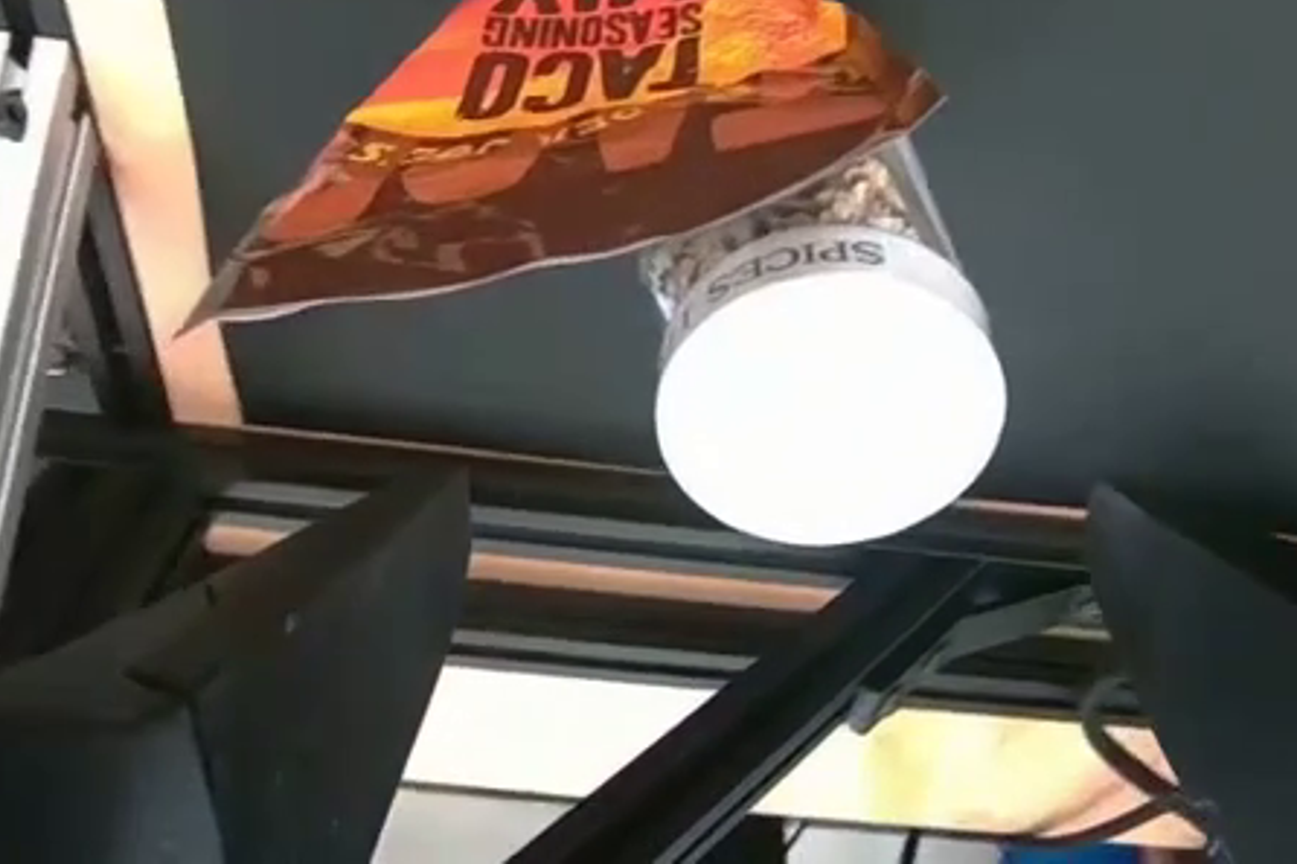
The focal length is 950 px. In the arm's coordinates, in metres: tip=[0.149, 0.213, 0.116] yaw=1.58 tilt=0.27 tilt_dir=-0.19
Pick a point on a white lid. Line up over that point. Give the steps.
White lid: at (830, 400)
Where the gripper would land: (786, 393)
Error right in the image: about 0.006 m
Error up in the image: about -0.001 m
Image right, in the arm's axes = (cos(yaw), sin(yaw)) = (cos(1.58), sin(1.58)) = (-0.009, 1.000)
Image up, in the arm's axes = (-sin(yaw), cos(yaw)) = (-1.000, -0.009)
Move = error right * image right + error up * image up = 0.006 * (-0.009, 1.000) + (-0.001) * (-1.000, -0.009) = (0.001, 0.006) m
Target = tip + move = (0.149, 0.213) + (0.001, 0.006) = (0.150, 0.219) m
Length of the move = sqrt(0.001^2 + 0.006^2) = 0.006 m
Lined up to begin with (within 0.02 m)? 0.006 < 0.02, so yes
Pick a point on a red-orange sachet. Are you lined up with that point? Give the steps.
Red-orange sachet: at (565, 94)
Where the gripper would land: (786, 393)
Error right in the image: about -0.033 m
Error up in the image: about 0.028 m
Image right, in the arm's axes = (cos(yaw), sin(yaw)) = (cos(1.58), sin(1.58)) = (-0.009, 1.000)
Image up, in the arm's axes = (-sin(yaw), cos(yaw)) = (-1.000, -0.009)
Move = error right * image right + error up * image up = -0.033 * (-0.009, 1.000) + 0.028 * (-1.000, -0.009) = (-0.028, -0.033) m
Target = tip + move = (0.149, 0.213) + (-0.028, -0.033) = (0.121, 0.180) m
Length of the move = sqrt((-0.028)^2 + (-0.033)^2) = 0.043 m
Lined up (within 0.02 m)? 0.043 >= 0.02, so no
